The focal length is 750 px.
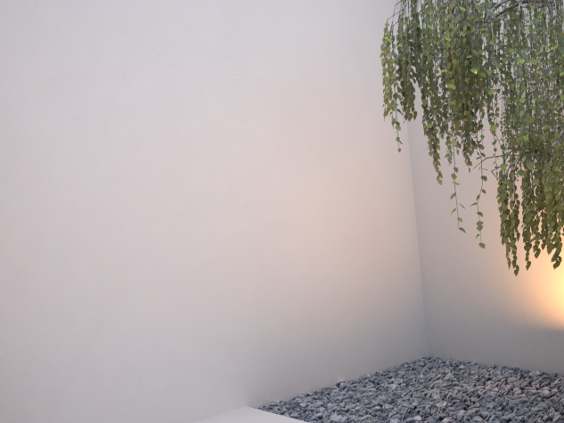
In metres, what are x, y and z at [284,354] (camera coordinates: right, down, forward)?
(0.03, 0.91, 4.89)

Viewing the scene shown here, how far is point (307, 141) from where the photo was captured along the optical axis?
5.06 meters

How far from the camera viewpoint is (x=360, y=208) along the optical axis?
524cm

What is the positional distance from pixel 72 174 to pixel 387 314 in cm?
221

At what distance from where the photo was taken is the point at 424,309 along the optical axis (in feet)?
18.0

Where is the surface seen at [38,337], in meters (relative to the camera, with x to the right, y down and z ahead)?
(-1.17, 0.65, 4.21)

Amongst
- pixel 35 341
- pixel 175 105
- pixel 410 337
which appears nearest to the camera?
pixel 35 341

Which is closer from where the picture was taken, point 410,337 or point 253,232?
point 253,232

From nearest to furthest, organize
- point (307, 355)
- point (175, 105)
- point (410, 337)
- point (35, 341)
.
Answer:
point (35, 341), point (175, 105), point (307, 355), point (410, 337)

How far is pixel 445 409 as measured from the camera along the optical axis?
4046 mm

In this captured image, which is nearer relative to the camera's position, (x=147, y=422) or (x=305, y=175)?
(x=147, y=422)

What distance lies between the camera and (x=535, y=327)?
4551mm

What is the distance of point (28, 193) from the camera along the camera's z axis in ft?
13.9

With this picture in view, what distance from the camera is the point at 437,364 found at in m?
5.23

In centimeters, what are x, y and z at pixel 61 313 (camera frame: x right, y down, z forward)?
(-108, 54, 427)

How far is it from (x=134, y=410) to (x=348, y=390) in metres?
1.30

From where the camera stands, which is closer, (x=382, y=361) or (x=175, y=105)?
(x=175, y=105)

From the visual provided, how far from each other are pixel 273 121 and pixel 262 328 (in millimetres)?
1288

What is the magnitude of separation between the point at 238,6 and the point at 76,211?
1.54 meters

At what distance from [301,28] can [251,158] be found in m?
0.93

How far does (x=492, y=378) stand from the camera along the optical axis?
458cm

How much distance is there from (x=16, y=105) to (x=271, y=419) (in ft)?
6.78

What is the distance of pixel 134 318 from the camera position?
14.6 ft
